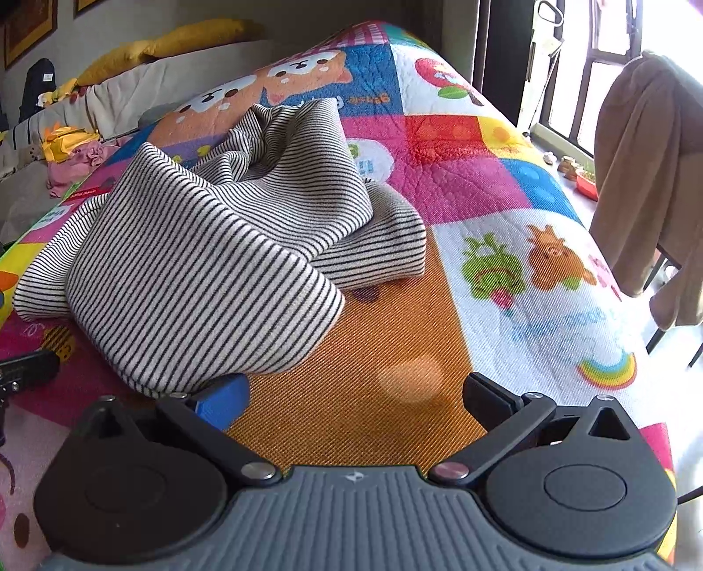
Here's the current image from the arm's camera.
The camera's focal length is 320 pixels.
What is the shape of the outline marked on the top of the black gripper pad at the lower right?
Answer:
Round, roughly oval
which one closer to camera, the spot at pixel (595,73) or the patchwork quilt at pixel (462,145)?
Answer:
The patchwork quilt at pixel (462,145)
What is the distance between the camera and the spot at pixel (145,83)? Write numbers in words.
Answer:
Nine hundred four millimetres
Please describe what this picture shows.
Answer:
A black-and-white striped garment lies crumpled on a colourful surface printed with cartoon designs, with a dark gripper in the foreground and furniture and a window in the background.
What's the distance between the patchwork quilt at pixel (462,145) and the spot at pixel (145,83)? Write numbers in words.
Answer:
One thousand three hundred four millimetres
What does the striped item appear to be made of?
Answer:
Knitted or woven fabric
Tell me how far into the scene the spot at pixel (541,345) sits, measured from the camera. Write numbers in words.
Answer:
One hundred seventy-four millimetres
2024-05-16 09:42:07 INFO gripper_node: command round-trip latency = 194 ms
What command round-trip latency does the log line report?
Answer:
194 ms
